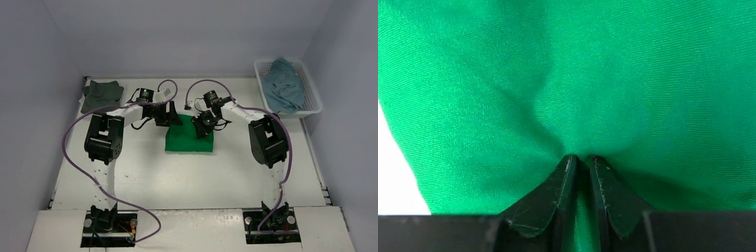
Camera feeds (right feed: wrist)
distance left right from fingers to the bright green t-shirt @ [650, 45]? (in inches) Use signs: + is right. 0.9
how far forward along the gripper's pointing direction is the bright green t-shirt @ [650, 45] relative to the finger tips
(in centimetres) 1.1
